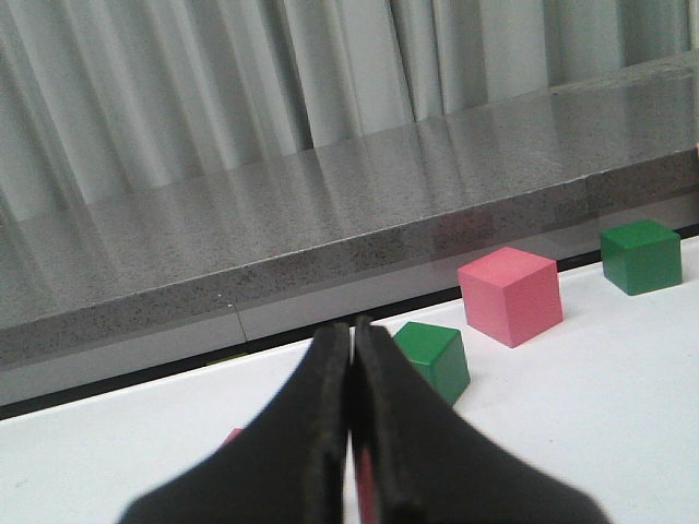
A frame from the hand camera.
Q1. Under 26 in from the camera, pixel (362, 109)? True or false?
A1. false

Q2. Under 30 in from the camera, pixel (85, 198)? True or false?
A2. false

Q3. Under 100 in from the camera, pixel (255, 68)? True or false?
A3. true

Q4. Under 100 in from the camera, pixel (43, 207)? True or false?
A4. true

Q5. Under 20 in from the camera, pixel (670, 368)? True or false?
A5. true

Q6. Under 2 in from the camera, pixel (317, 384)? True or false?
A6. false

